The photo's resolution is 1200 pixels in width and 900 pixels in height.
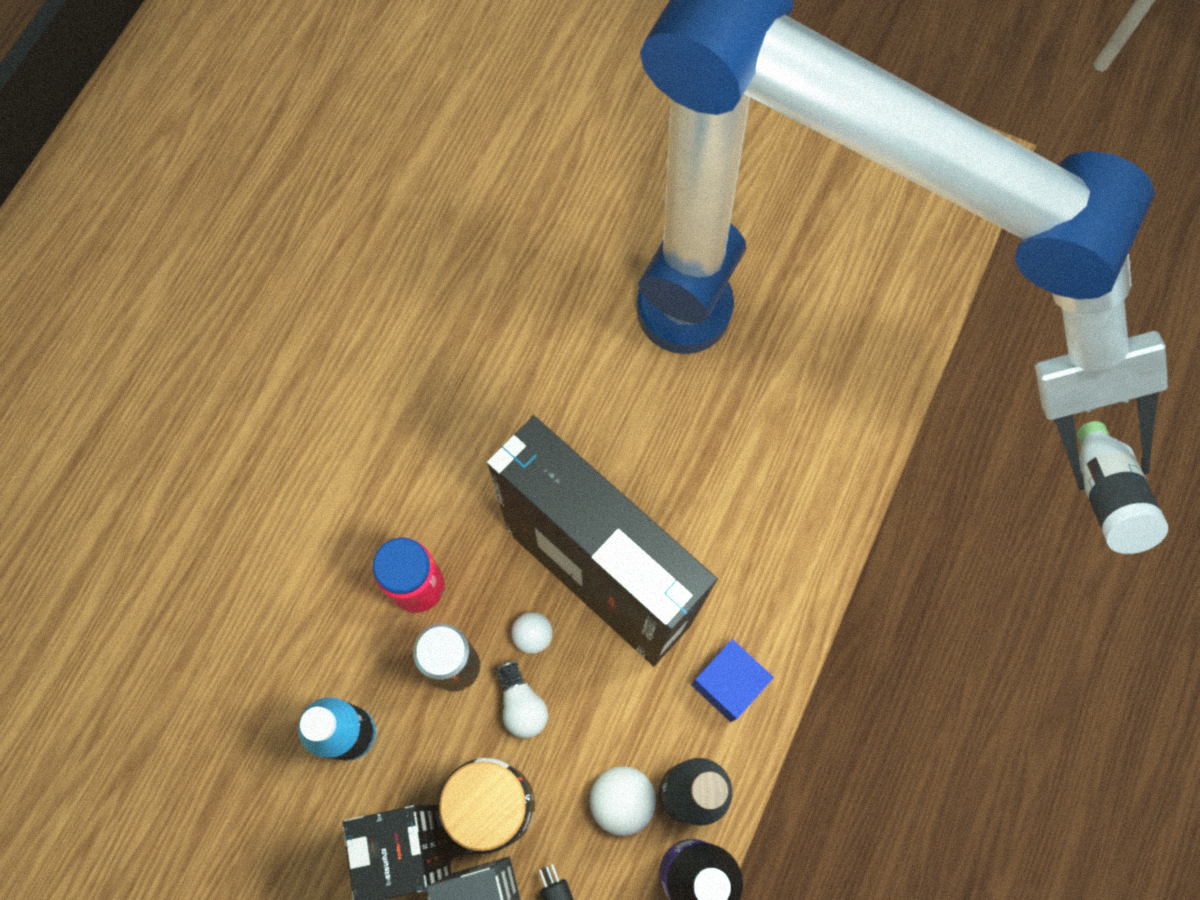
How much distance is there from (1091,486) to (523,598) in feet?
1.965

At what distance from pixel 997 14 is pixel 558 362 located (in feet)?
4.926

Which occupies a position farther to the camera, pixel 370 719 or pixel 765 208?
pixel 765 208

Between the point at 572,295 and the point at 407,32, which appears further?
the point at 407,32

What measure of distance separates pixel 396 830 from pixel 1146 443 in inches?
31.70

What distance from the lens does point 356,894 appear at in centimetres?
98.7

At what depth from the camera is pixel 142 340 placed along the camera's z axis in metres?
1.340

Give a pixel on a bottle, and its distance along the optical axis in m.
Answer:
(700, 872), 0.998 m

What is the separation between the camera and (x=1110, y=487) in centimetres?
116.0

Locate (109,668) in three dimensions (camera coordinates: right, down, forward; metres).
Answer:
(-0.518, 0.231, 1.232)

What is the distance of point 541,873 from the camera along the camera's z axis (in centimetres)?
115.1

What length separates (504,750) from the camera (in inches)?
47.69

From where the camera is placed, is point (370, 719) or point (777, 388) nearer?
point (370, 719)

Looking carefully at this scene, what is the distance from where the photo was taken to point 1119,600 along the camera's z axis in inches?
77.93

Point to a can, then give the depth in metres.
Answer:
(446,657), 1.106 metres

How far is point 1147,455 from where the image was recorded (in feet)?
3.831

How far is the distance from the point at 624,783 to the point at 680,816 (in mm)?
97

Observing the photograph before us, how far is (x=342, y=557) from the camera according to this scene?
4.162 feet

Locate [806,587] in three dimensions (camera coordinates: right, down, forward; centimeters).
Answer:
(22.4, 14.9, 126.4)
